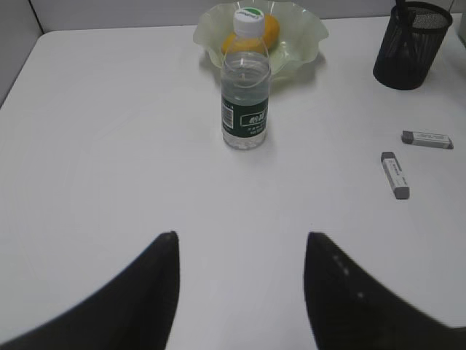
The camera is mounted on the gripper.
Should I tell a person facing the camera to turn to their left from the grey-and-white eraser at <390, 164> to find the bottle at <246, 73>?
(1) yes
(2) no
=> 2
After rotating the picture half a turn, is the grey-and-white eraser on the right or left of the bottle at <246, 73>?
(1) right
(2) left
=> 2
